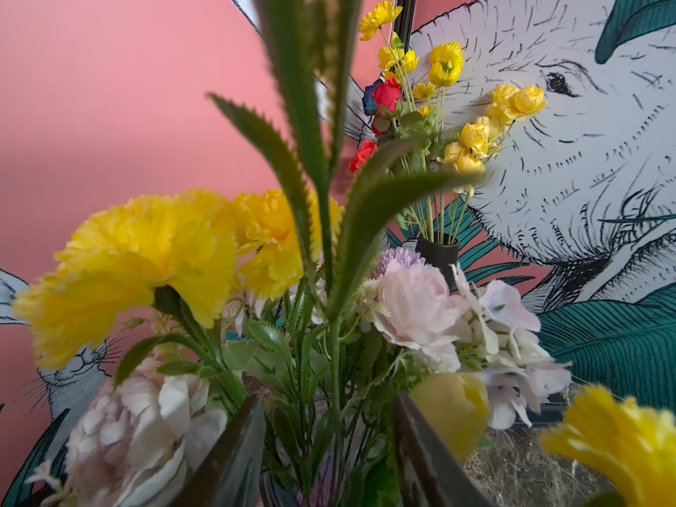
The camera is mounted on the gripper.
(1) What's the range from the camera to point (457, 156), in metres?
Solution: That's 0.496 m.
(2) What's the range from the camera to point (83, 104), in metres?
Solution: That's 0.275 m.
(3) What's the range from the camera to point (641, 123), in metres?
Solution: That's 0.468 m.
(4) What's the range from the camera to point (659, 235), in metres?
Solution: That's 0.495 m.
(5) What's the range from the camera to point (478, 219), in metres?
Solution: That's 0.663 m.
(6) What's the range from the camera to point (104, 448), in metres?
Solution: That's 0.109 m.
